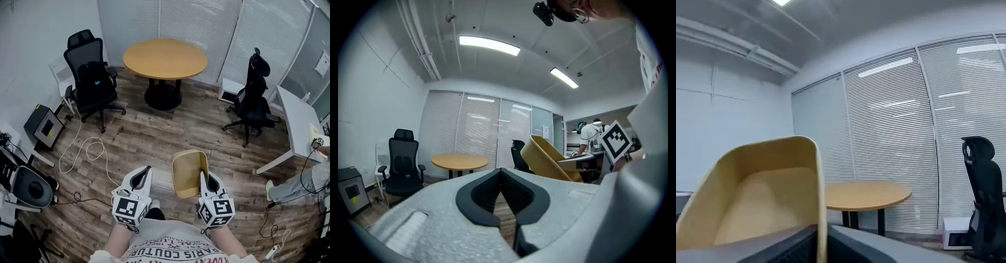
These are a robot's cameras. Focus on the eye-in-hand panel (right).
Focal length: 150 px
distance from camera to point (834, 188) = 5.3 feet
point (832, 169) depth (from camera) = 7.5 feet
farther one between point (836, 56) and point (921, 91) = Point (836, 56)
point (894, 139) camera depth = 6.3 feet
